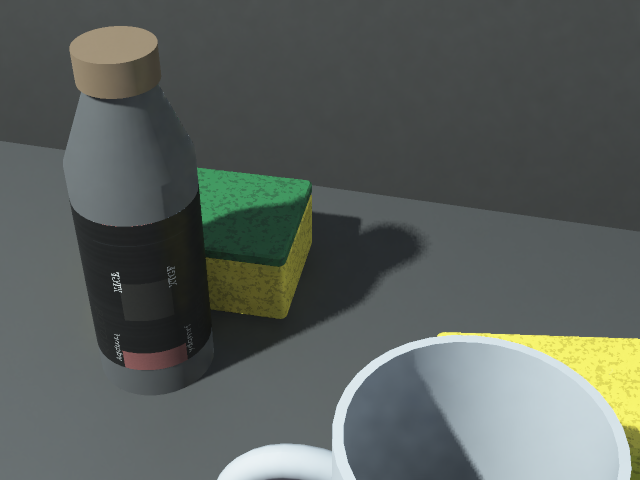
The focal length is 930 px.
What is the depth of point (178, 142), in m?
0.338
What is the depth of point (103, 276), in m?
0.356
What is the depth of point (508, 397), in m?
0.285
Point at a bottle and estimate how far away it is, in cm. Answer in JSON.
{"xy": [137, 216], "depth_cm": 33.6}
